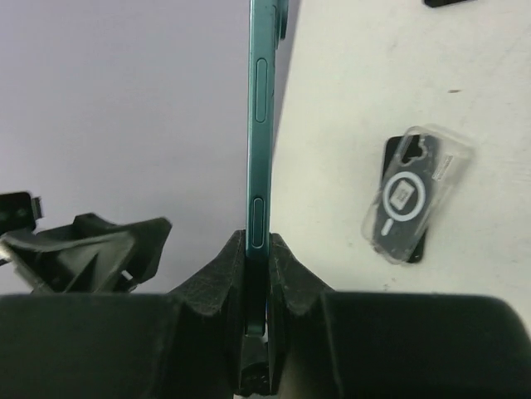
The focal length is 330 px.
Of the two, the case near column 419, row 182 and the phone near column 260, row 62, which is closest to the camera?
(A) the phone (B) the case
A
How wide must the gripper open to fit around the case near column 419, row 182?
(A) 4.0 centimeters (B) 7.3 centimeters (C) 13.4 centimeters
B
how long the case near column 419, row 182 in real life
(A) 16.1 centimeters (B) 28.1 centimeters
A
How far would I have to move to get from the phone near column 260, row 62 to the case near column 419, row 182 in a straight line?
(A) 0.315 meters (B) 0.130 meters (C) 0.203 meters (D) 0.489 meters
A
